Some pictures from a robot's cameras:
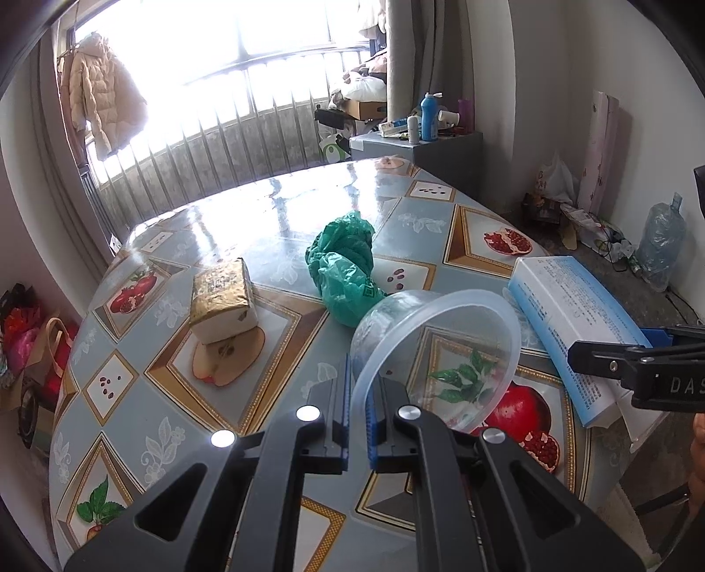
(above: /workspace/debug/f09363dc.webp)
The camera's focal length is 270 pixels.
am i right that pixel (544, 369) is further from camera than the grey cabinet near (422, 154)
No

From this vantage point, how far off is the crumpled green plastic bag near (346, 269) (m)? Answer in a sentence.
The camera sees the crumpled green plastic bag near (346, 269) at a depth of 0.173 metres.

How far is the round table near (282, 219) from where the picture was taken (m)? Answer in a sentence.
The round table near (282, 219) has a depth from the camera of 0.339 metres.

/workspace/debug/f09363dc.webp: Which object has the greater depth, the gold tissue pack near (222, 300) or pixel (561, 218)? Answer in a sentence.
Comparing pixel (561, 218) and the gold tissue pack near (222, 300), the more distant object is pixel (561, 218).

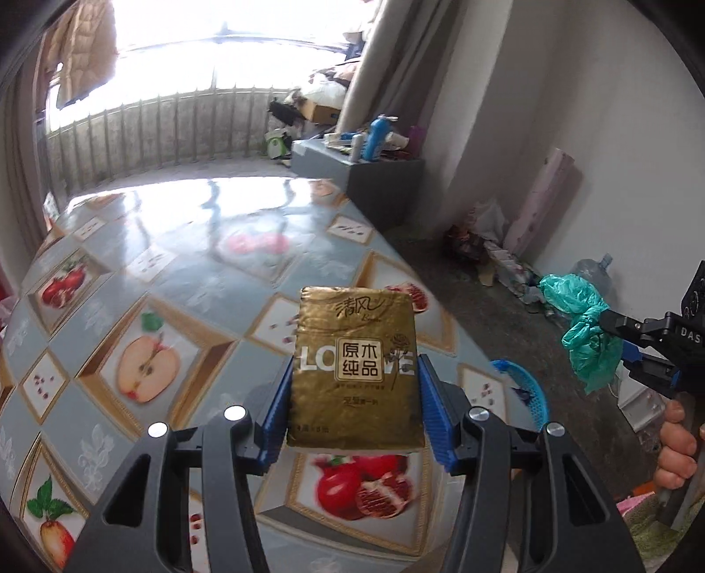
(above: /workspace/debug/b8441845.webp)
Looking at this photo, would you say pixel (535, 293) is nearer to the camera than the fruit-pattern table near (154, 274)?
No

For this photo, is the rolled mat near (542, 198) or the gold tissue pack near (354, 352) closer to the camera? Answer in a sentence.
Of the rolled mat near (542, 198) and the gold tissue pack near (354, 352), the camera is closer to the gold tissue pack.

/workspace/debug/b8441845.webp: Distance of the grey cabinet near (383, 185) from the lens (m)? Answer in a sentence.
The scene depth at the grey cabinet near (383, 185) is 1.086 metres.

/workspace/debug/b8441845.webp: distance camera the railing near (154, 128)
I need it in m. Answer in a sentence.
The camera is separated from the railing near (154, 128) by 1.299 metres.

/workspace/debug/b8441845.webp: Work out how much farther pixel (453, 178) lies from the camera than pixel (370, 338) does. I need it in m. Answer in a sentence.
Relative to the camera, pixel (453, 178) is deeper than pixel (370, 338) by 1.064 metres.

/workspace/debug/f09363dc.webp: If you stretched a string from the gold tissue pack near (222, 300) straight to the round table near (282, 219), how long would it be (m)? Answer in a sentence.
The direct distance between the gold tissue pack near (222, 300) and the round table near (282, 219) works out to 0.180 metres.

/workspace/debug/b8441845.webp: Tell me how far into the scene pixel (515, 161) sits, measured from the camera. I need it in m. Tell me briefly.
The distance from the camera to pixel (515, 161) is 1.291 metres.

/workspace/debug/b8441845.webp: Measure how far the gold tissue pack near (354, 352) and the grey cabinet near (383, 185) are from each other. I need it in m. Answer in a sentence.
The estimated distance from the grey cabinet near (383, 185) to the gold tissue pack near (354, 352) is 1.104 metres.

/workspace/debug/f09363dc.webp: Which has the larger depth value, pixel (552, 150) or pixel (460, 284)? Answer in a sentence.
Of pixel (552, 150) and pixel (460, 284), the one farther from the camera is pixel (552, 150).

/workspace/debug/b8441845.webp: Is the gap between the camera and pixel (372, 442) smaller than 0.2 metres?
Yes

